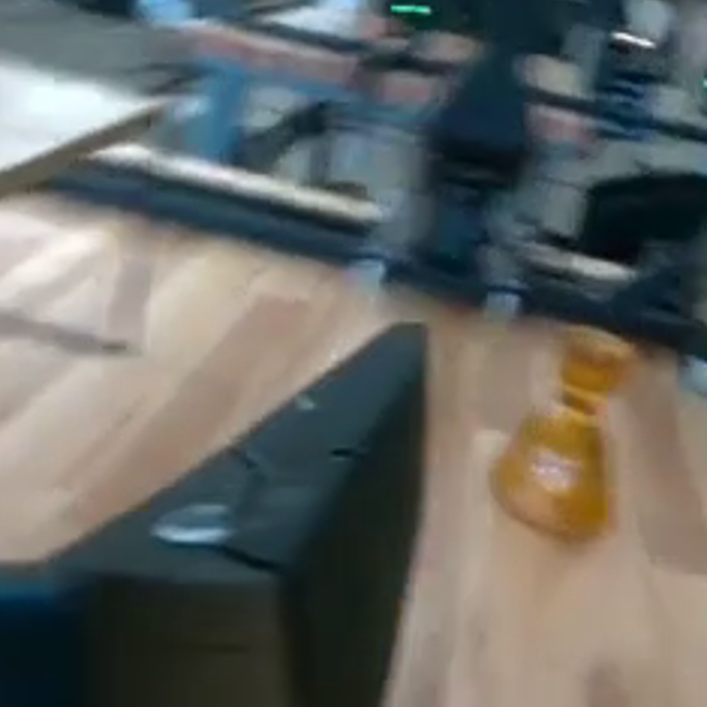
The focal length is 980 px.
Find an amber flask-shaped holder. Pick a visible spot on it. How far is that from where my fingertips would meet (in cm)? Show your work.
Where the fingertips would meet: pixel (584, 389), depth ≈ 11.0 cm
Amber flask-shaped holder: pixel (552, 482), depth ≈ 49.0 cm
Ahead = object depth - fingertip depth = 49.0 - 11.0 = 38.0 cm
Right of the fingertips ≈ 1.9 cm
Down from the fingertips ≈ 11.3 cm
Distance = sqrt(ahead^2 + right^2 + down^2) = sqrt(38.0^2 + 1.9^2 + 11.3^2) = 39.7 cm
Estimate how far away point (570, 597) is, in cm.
43.5
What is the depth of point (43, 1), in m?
3.588
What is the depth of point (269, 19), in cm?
192.6
